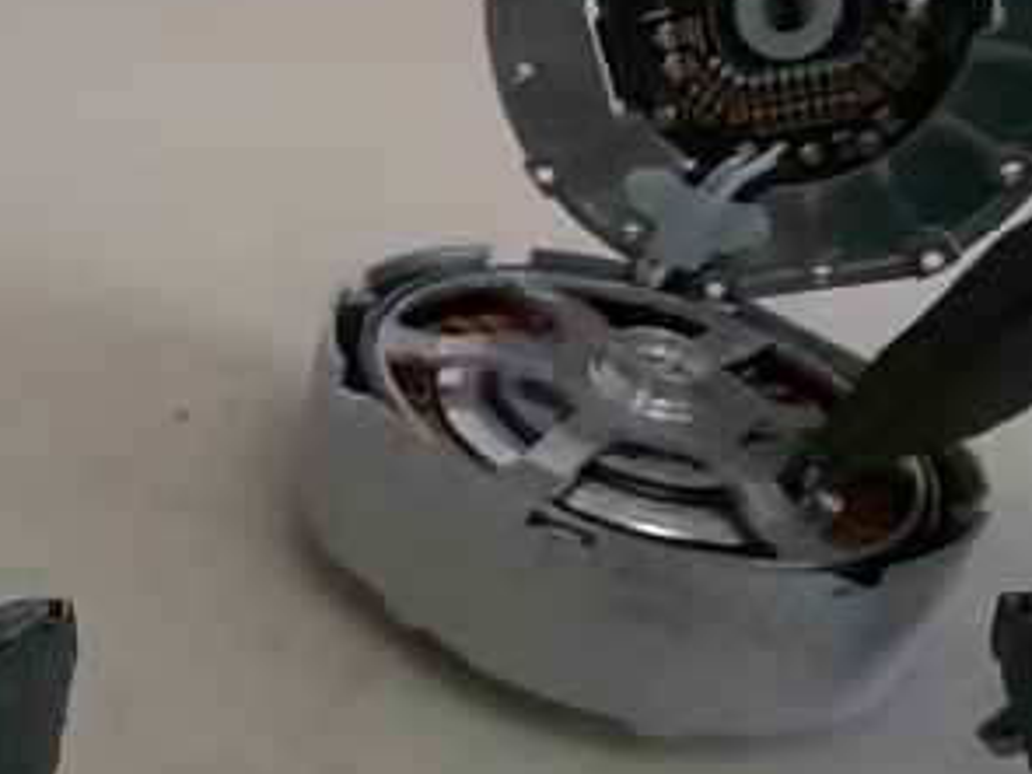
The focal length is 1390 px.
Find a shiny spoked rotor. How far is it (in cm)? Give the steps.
Location: (638, 408)
Edge pixels: (369, 355), (927, 471)
Apparent size = sqrt((927 - 369)^2 + (471 - 355)^2) = 570 px
Real size ≈ 8.1 cm
Distance = focal length * real size / apparent size = 1390 * 8.1 / 570 = 19.8 cm
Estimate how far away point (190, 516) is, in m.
0.210
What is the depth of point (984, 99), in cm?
17.9
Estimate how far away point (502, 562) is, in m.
0.181
